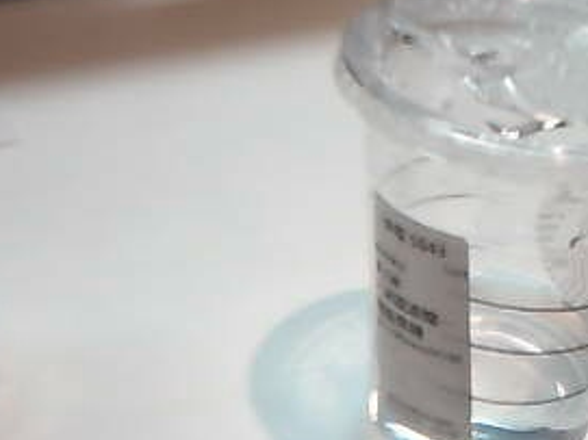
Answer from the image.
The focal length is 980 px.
the depth at point (x=170, y=432)? (Unit: cm) Roughly is fine.

Around 30cm.

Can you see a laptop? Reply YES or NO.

NO.

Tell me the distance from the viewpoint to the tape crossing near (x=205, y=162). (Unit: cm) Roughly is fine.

Can't see any tape crossing.

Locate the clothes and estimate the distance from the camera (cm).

No clothes visible.

Where in the image can you see the coffee cup?

(x=530, y=241)

What's the range from the camera to point (x=576, y=87)? (Unit: cm) Roughly is fine.

Around 22cm.

